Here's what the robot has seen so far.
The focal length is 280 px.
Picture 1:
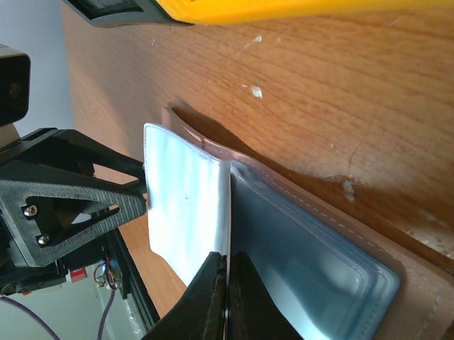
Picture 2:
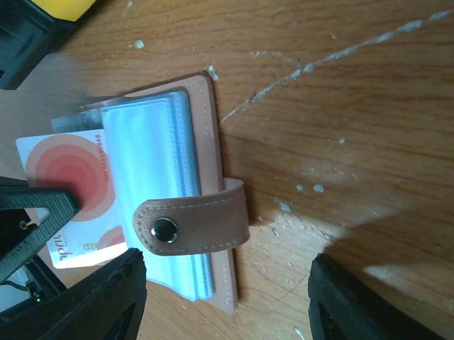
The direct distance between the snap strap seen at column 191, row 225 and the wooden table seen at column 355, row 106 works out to 6 centimeters.
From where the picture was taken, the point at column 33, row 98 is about 25 centimeters away.
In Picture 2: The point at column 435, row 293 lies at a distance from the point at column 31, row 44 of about 19 centimeters.
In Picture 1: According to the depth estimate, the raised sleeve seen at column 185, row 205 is 15 centimeters from the camera.
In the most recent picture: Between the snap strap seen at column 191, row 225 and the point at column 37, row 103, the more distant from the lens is the point at column 37, row 103.
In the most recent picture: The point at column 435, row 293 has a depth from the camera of 7 centimeters.
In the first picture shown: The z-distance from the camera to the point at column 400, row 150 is 7 centimeters.
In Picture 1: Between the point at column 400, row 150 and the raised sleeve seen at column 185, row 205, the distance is 11 centimeters.
